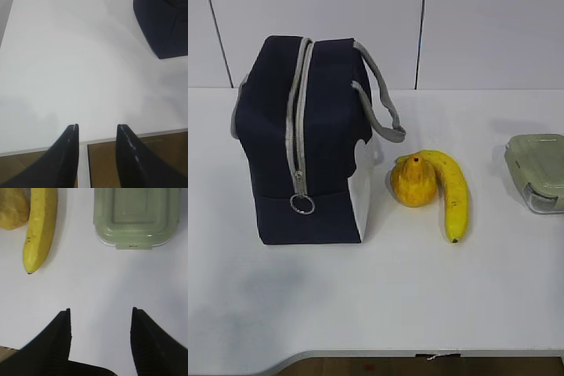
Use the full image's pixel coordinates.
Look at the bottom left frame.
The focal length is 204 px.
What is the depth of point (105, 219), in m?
0.26
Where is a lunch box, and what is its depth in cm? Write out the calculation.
Pixel: (136, 215)
Endpoints: (93, 218), (179, 218)
Size in pixels = 179 - 93 = 86 px
Real size ≈ 10.4 cm
Depth = focal length · real size / size in pixels = 204 · 10.4 / 86 = 24.7 cm
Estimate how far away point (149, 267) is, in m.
0.30
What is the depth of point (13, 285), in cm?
35.5
